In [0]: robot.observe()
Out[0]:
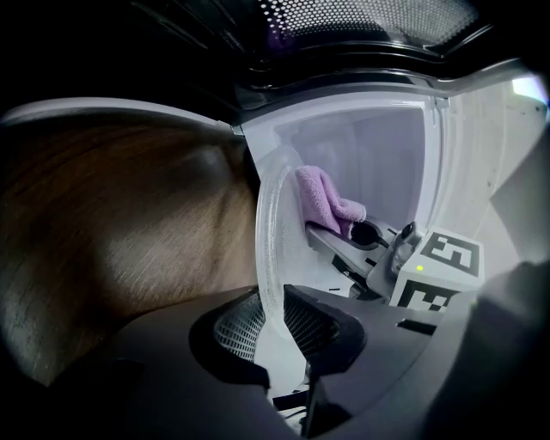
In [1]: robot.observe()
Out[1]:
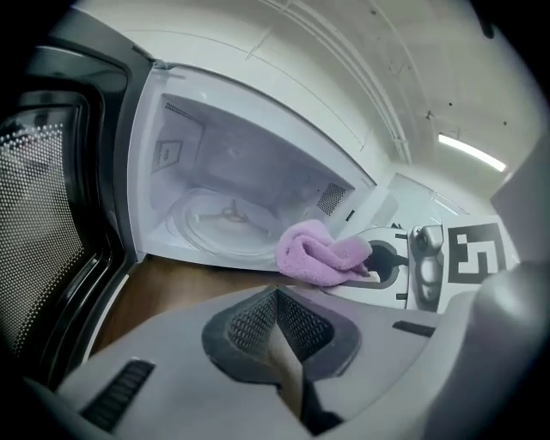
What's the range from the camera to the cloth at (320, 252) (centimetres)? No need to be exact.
About 12 cm.
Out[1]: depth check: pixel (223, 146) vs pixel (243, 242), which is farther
Pixel (223, 146).
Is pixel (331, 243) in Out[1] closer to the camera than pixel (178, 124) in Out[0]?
No.
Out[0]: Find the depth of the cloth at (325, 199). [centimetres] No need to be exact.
About 14 cm.
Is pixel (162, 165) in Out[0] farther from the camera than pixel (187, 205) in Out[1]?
No.
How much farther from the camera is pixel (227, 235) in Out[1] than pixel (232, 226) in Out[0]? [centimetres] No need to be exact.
11 cm.
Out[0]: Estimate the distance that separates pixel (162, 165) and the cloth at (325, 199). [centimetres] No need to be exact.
About 15 cm.
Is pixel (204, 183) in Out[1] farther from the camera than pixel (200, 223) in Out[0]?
Yes.
